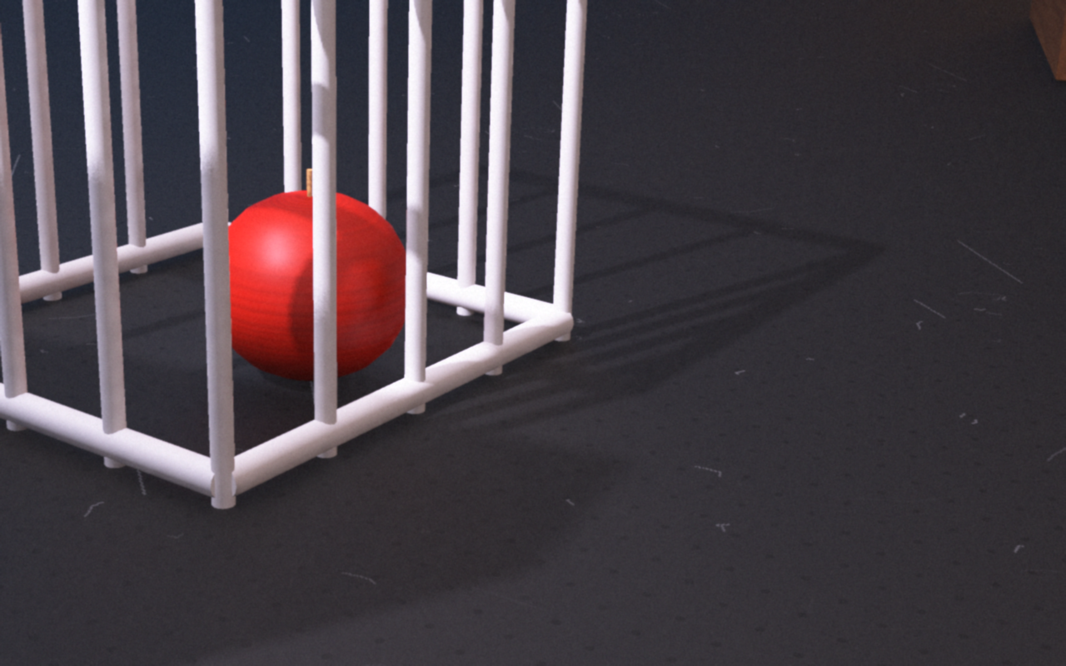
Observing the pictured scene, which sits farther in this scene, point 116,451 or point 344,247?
point 344,247

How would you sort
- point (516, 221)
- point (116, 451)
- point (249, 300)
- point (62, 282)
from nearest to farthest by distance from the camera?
point (116, 451) < point (249, 300) < point (62, 282) < point (516, 221)

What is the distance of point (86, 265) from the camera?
0.710 meters

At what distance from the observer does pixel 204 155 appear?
1.573 feet

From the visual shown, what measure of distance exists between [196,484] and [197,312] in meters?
0.187

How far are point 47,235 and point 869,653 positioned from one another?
407 mm

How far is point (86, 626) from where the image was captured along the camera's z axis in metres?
0.448

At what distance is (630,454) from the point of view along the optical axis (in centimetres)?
57.1

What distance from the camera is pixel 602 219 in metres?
0.854

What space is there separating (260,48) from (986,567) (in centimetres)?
90.5

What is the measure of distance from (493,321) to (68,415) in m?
0.166

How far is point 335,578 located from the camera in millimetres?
479

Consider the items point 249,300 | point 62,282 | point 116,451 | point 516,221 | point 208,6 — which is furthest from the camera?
point 516,221

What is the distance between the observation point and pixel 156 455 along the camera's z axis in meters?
0.528

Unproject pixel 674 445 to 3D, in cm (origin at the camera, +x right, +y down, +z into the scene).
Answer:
(5.1, 4.0, 58.0)

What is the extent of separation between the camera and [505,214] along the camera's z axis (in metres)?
0.617

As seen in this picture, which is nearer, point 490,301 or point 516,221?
point 490,301

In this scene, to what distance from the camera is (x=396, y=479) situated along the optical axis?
54.5 cm

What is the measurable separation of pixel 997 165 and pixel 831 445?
479mm

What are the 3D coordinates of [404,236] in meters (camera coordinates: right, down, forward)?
(-0.065, -0.048, 0.810)

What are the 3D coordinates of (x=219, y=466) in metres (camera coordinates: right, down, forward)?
(-0.100, 0.043, 0.514)

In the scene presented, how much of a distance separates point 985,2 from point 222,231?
4.453ft

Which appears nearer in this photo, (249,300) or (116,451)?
(116,451)
